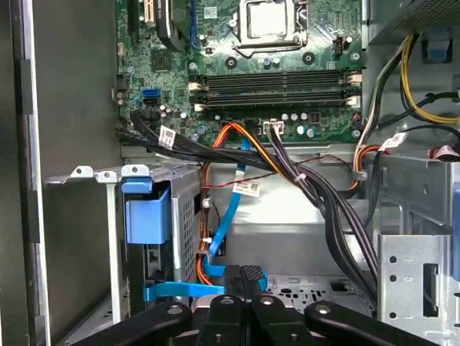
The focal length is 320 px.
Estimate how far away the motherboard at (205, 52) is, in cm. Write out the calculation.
True size ≈ 24.3 cm
Opposite edges: (118, 52), (362, 52)
Size in the image = 362 − 118 = 244 px
Depth = focal length × true size / size in the image = 320 × 24.3 / 244 = 31.9 cm
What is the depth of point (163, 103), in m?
0.329
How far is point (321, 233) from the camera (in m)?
0.330
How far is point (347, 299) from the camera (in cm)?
29.9
